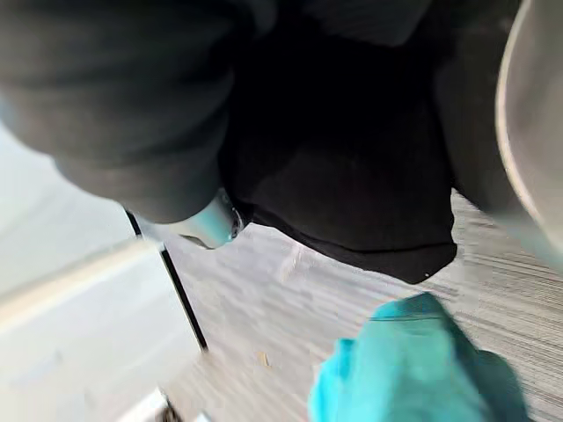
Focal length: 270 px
> What is the distance between the camera and the spot at pixel x=24, y=27? (in inches) Tell me briefly.
Looks like 2.2 inches.
> Which of the spot at pixel x=106, y=89 or the spot at pixel x=537, y=126 is the shorter distance from the camera? Answer in a sentence.
The spot at pixel x=106, y=89 is nearer the lens.
> What distance is the spot at pixel x=80, y=114 from the camera at? (in inches) Tell me briefly.
About 2.7 inches.
> Depth of the spot at pixel x=117, y=85 from the viewer? (in inches) Tell me briefly.
Somewhere near 2.6 inches.
> how far away is the spot at pixel x=542, y=245 from the camera in this shot
(in inches) Tell me briefly.
6.2 inches.
> Quick one: depth of the spot at pixel x=132, y=63? (in inches) Answer in a sentence.
It's about 2.5 inches away.
